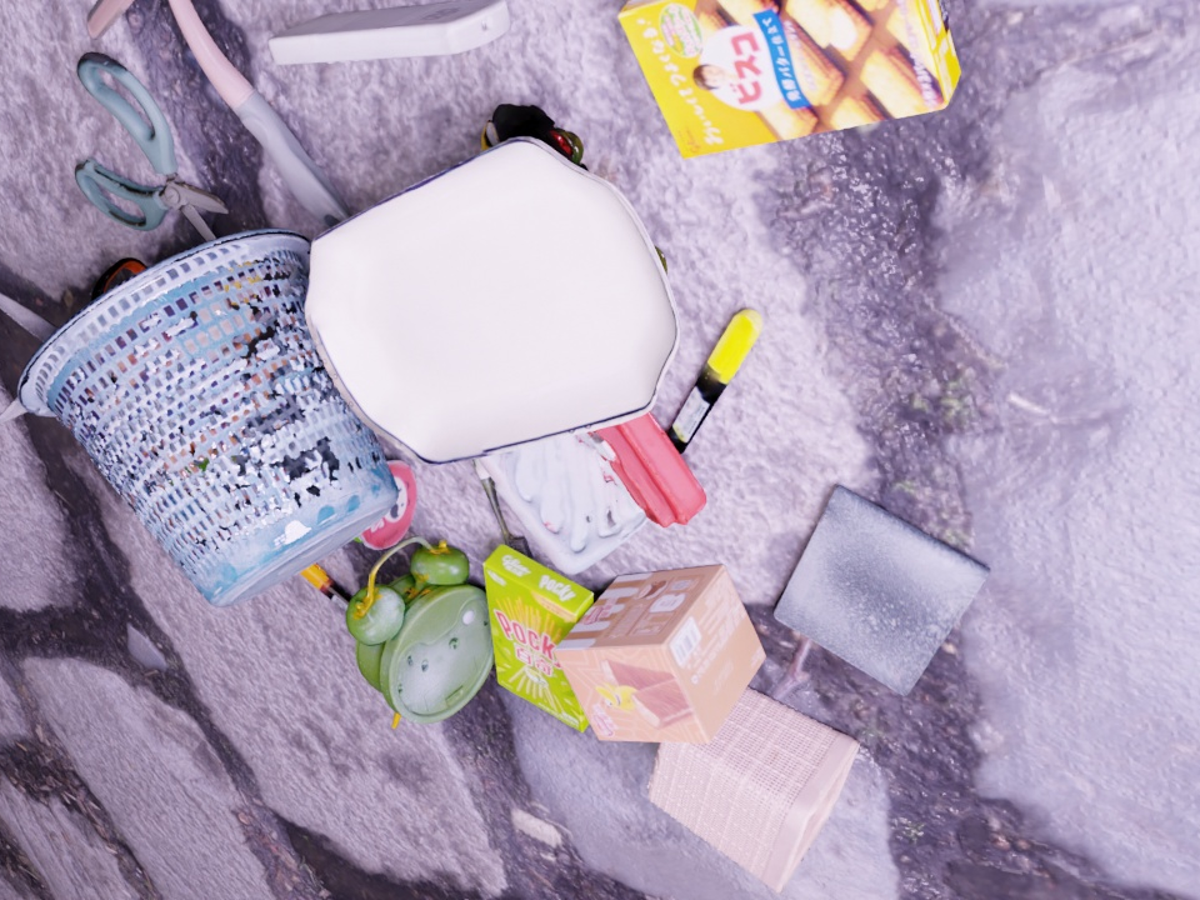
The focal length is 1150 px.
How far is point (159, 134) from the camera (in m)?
0.873
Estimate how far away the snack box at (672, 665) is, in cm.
77.4
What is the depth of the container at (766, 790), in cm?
79.0
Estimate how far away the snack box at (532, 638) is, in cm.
87.1
